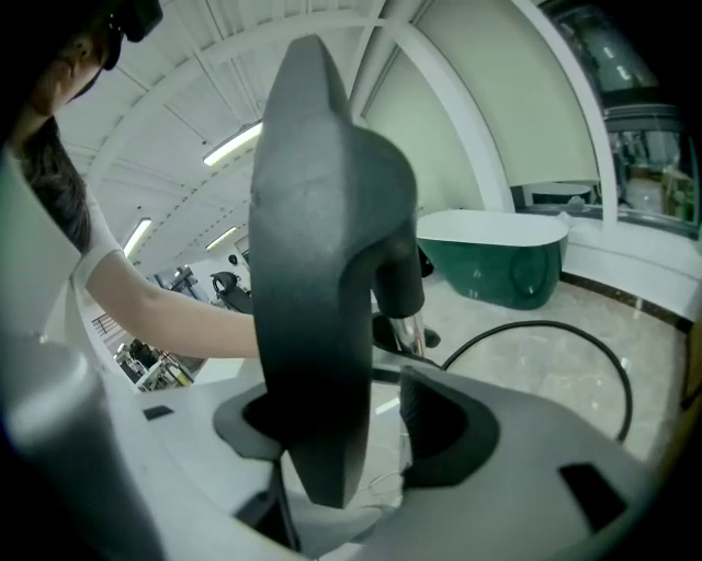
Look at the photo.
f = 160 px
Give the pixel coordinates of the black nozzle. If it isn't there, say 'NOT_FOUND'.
<313, 274>

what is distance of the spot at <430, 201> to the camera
189cm.

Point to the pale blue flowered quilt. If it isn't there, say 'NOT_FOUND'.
NOT_FOUND

